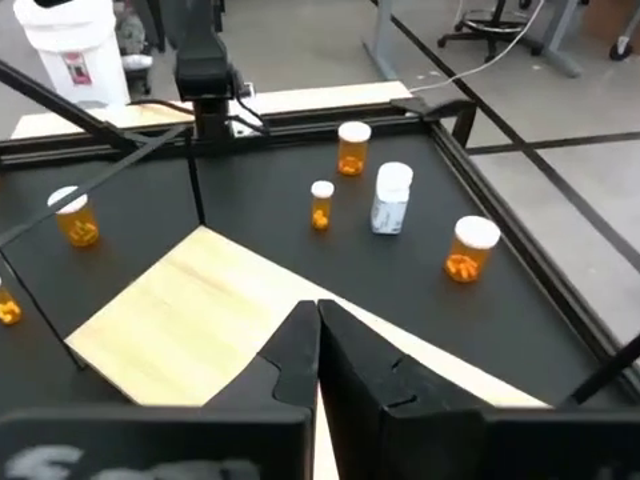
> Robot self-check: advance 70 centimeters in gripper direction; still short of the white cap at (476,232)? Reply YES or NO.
NO
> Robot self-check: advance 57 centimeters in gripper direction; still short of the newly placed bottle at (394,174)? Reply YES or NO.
NO
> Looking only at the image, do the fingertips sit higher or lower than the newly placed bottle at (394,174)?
The fingertips are lower in the image.
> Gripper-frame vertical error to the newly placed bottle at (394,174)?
You'd move 5.1 centimeters down.
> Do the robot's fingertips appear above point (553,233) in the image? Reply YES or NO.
NO.
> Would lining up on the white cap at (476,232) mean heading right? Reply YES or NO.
YES
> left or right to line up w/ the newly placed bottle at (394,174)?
Confirmed: right.
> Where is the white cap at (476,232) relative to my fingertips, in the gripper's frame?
Go 21.1 centimeters right, 10.0 centimeters down and 35.0 centimeters forward.
